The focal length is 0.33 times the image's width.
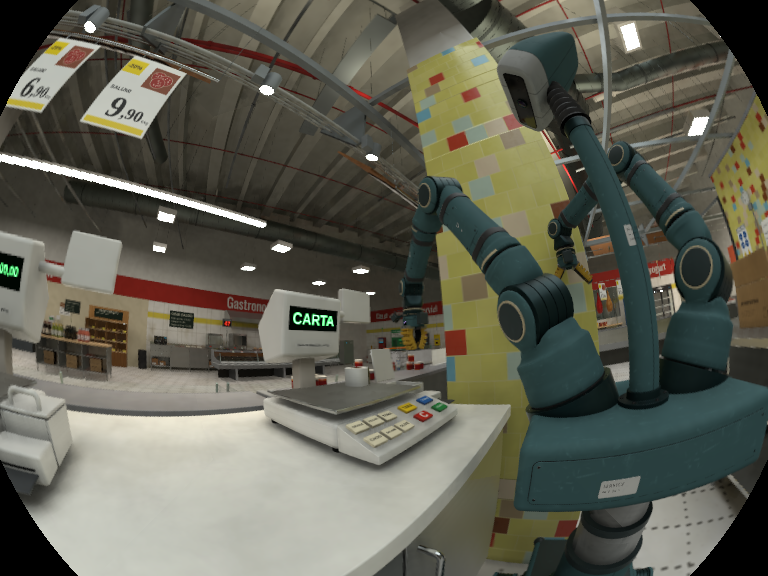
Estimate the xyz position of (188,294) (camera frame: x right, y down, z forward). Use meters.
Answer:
(-7.356, 0.245, 7.562)

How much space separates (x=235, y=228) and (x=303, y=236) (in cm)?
274.8

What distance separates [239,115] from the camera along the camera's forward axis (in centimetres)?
503.1

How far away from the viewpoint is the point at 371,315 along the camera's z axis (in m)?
15.213

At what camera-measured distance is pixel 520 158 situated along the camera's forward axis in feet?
2.868

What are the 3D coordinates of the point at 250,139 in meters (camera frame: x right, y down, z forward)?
(-4.057, -4.513, 6.037)

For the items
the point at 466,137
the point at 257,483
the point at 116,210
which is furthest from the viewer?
the point at 116,210

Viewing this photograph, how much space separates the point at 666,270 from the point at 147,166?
19905mm

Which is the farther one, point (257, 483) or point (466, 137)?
point (466, 137)

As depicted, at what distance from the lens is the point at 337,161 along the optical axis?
708.4 cm

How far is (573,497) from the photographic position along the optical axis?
0.154 m

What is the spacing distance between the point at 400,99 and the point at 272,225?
631.2 cm

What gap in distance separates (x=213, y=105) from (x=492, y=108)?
23.950 ft

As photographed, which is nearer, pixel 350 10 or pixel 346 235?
pixel 350 10

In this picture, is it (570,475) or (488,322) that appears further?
(488,322)

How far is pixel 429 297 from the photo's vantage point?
18364mm

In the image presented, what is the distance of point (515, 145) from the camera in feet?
2.921

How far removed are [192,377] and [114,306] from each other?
13.366 feet

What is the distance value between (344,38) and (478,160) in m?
5.396

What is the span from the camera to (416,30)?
1472mm

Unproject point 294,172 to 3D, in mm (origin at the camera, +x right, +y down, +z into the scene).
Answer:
(-2893, -3734, 7264)

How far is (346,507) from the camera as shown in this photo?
0.831 feet

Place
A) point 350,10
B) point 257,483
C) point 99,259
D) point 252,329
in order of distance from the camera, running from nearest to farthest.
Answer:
point 257,483, point 99,259, point 350,10, point 252,329
